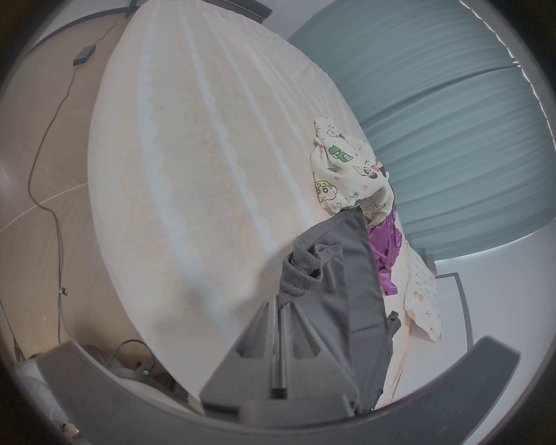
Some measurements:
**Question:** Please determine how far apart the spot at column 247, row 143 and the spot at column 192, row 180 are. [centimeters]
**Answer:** 8.7

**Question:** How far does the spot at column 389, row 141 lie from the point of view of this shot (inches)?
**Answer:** 45.7

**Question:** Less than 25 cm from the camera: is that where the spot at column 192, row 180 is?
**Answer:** yes

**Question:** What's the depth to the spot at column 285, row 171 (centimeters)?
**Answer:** 20.2

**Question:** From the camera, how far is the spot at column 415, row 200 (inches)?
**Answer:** 46.3

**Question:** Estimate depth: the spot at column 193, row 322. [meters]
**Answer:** 0.089

